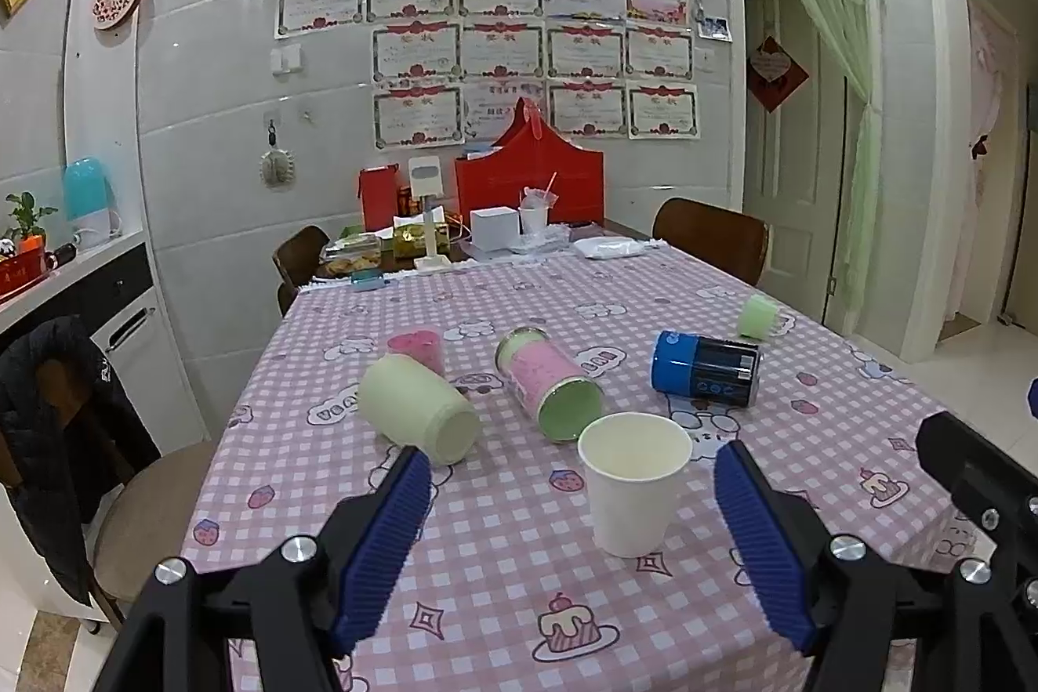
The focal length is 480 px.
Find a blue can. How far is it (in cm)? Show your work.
Location: (705, 365)
Endpoints: (652, 361), (757, 377)
Apparent span = sqrt((757 - 652)^2 + (377 - 361)^2) = 106 px
Real span: about 10.9 cm
Depth = focal length * real span / apparent span = 480 * 10.9 / 106 = 49.4 cm
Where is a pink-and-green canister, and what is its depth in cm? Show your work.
Location: (549, 382)
Endpoints: (521, 405), (571, 358)
Apparent span = sqrt((571 - 521)^2 + (405 - 358)^2) = 69 px
Real span: about 6.3 cm
Depth = focal length * real span / apparent span = 480 * 6.3 / 69 = 43.8 cm
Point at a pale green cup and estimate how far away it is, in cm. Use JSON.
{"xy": [419, 407], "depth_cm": 38.5}
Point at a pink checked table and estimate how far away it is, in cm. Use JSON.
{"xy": [487, 647], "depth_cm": 24.3}
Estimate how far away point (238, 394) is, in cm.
138.9
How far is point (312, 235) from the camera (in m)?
1.11
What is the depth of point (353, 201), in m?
1.32
